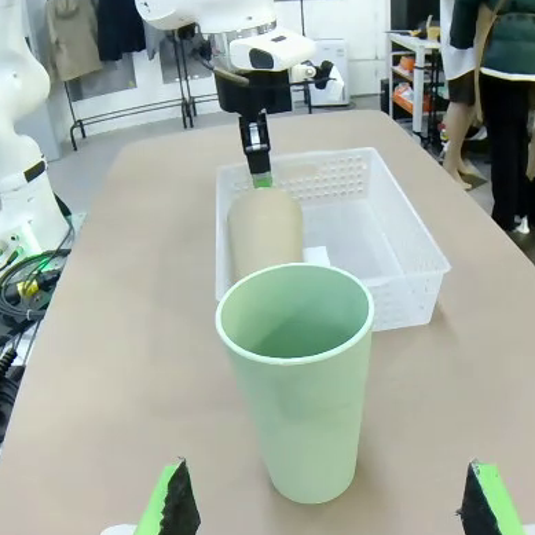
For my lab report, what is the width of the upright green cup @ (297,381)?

6.9 cm

